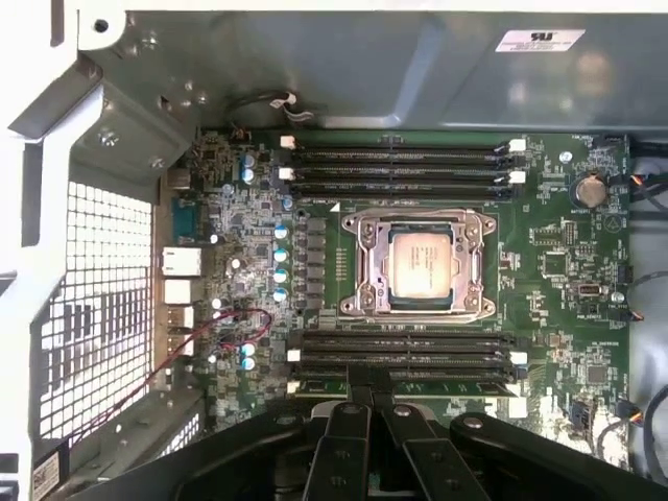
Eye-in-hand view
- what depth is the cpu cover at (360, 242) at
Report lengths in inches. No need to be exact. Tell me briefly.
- From where the picture was taken, the cpu cover at (360, 242) is about 11in away.
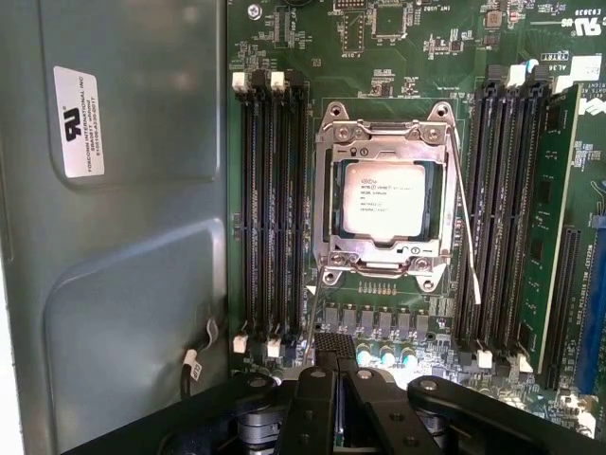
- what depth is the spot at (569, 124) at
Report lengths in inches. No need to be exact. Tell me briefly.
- From where the picture was taken, the spot at (569, 124) is about 6in away.
